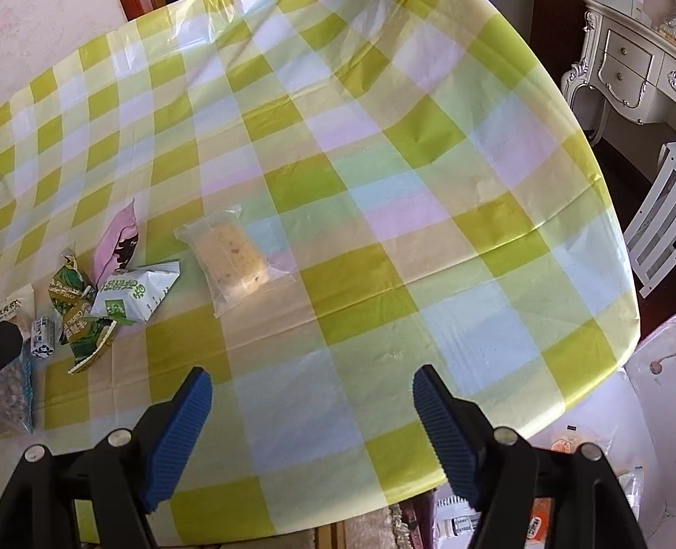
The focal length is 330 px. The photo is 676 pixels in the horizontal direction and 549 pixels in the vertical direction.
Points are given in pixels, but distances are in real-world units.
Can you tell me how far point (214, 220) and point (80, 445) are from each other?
0.19 metres

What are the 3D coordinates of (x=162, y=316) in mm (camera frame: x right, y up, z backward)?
(-119, -28, -198)

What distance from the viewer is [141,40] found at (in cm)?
34.9

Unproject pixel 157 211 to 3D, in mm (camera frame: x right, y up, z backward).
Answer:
(-164, 59, -262)

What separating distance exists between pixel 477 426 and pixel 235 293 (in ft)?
0.51

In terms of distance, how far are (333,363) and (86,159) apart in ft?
1.45

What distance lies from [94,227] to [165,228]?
0.343ft

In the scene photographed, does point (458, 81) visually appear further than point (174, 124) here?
No

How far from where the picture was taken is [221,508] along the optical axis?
129 mm

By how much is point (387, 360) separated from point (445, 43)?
0.870 feet

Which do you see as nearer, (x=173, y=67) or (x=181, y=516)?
(x=181, y=516)

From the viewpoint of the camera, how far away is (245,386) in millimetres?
168

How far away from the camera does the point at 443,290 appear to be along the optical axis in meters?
0.19

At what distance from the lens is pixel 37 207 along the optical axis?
1.024 ft

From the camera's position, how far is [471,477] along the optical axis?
0.209 ft

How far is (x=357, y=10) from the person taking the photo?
11.80 inches

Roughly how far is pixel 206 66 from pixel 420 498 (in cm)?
52.8

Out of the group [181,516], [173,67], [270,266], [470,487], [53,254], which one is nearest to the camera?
[470,487]

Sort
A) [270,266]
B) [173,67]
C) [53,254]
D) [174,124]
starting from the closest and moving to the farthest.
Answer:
[270,266], [53,254], [174,124], [173,67]

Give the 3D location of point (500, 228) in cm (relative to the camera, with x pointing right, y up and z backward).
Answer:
(11.6, 3.4, -21.2)

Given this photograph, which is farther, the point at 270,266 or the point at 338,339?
the point at 270,266

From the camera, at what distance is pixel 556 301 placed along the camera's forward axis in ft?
0.59

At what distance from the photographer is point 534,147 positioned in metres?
0.20
